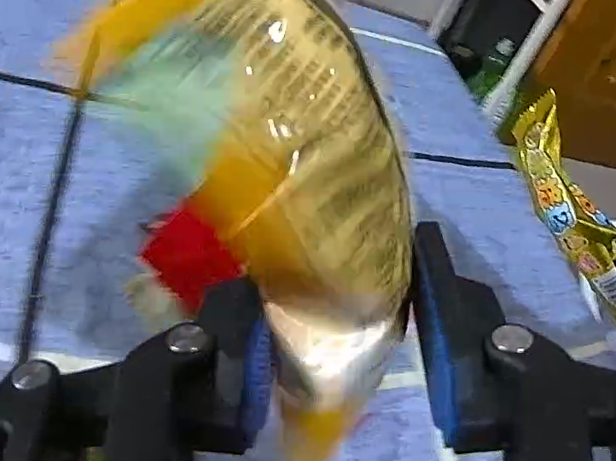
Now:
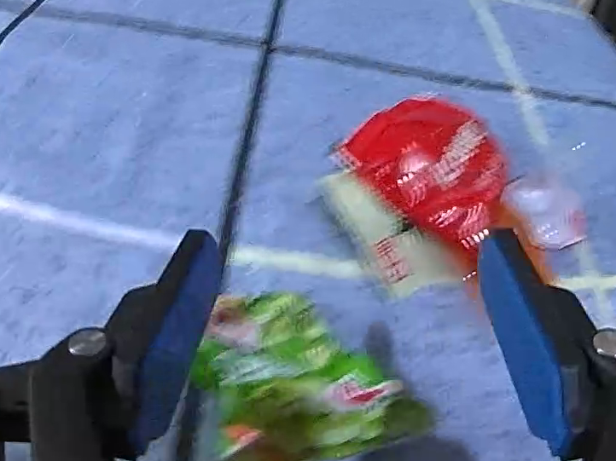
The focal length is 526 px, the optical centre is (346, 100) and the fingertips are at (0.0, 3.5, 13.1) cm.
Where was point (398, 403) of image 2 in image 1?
out of view
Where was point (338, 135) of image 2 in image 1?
[151, 210]
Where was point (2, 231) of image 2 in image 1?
out of view
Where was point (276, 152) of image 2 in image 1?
[82, 232]
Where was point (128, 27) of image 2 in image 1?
out of view
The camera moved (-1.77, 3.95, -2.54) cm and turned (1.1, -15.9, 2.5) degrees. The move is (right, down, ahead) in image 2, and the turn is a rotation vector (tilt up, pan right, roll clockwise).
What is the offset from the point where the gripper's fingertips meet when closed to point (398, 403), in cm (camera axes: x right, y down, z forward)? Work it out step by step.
Match in image 1: out of view, so can't triangulate
Depth ~ 13.1 cm
Right of the camera ~ 1.5 cm
Down from the camera ~ 8.6 cm
Offset = (right, down, depth) - fingertips = (1.5, 8.6, 13.1) - (0.0, 3.5, 13.1) = (1.5, 5.1, 0.0) cm
Would closing now pinch that exact spot? no
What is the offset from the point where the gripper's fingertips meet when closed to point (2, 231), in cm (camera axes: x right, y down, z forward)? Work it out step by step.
Match in image 1: out of view, so can't triangulate
Depth ~ 17.1 cm
Right of the camera ~ -13.6 cm
Down from the camera ~ 5.2 cm
Offset = (right, down, depth) - fingertips = (-13.6, 5.2, 17.1) - (0.0, 3.5, 13.1) = (-13.6, 1.7, 4.0) cm
Would closing now pinch that exact spot? no
